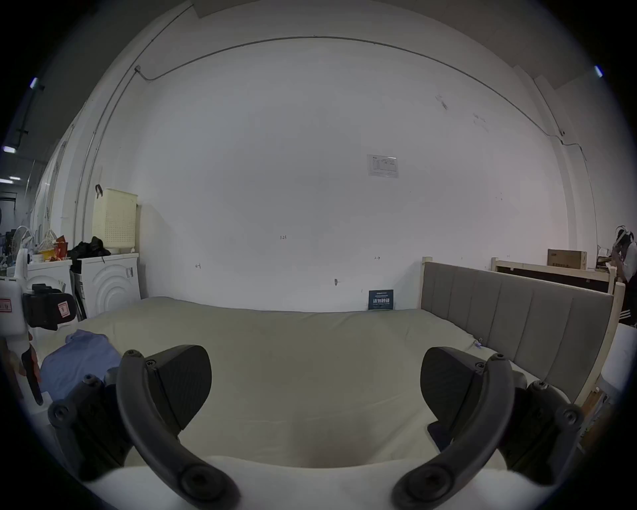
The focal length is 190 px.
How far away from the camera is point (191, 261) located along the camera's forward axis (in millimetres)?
1165

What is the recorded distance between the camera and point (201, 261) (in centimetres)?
116.7

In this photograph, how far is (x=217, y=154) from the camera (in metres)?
1.126

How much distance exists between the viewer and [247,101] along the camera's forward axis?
3.606ft

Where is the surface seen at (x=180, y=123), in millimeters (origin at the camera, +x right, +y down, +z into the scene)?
(-1221, -1164, 1090)

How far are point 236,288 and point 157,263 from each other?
770 mm

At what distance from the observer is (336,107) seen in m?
1.127

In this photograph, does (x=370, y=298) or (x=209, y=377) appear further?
(x=370, y=298)

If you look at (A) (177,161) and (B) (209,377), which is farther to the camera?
(A) (177,161)

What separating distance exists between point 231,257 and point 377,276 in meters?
0.973

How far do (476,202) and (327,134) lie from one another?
4.386ft

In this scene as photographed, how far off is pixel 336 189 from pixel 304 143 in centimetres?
39.9

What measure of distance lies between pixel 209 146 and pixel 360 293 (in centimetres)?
153.8

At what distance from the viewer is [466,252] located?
1.206 m

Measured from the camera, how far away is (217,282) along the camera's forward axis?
1173mm

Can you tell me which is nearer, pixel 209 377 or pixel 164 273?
pixel 209 377

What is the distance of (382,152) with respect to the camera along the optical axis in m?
1.157

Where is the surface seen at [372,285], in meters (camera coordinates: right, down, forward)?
(0.350, 0.197, 1.197)

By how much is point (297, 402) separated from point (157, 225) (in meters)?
1.595

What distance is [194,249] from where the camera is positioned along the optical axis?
3.814 feet

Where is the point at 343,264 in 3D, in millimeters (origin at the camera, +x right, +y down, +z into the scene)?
(155, 55, 1187)
